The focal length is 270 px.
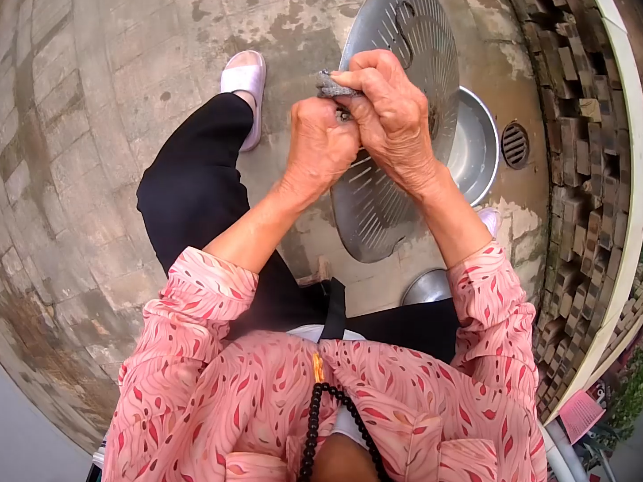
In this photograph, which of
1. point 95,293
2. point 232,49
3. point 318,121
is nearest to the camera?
point 318,121

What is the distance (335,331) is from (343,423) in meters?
0.18

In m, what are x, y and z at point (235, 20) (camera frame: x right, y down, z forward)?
(-0.192, -0.532, 0.468)

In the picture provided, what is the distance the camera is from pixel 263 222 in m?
0.24

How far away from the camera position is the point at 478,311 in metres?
0.24

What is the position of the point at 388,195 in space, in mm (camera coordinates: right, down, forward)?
(93, -63, 367)

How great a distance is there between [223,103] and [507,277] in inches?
19.99

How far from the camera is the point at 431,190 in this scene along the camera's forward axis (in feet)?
0.75

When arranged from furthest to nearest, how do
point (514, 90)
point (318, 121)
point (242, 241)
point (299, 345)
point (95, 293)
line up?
point (95, 293) → point (514, 90) → point (299, 345) → point (242, 241) → point (318, 121)

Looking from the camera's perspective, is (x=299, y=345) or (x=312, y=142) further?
(x=299, y=345)

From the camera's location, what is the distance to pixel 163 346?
19.2 cm

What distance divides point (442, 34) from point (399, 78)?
303 mm

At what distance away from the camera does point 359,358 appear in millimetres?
269

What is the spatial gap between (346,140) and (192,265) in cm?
17.6

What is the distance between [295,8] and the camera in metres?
0.48

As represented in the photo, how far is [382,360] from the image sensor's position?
261 mm

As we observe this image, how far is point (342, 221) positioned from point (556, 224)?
38.64 inches

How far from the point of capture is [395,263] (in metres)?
0.76

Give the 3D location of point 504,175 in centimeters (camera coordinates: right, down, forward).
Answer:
(60.7, -21.5, 73.2)

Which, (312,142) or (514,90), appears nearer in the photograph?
(312,142)

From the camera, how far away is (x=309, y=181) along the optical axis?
0.23 m

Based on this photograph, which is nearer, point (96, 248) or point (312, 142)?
point (312, 142)

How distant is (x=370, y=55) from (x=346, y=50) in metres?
0.03
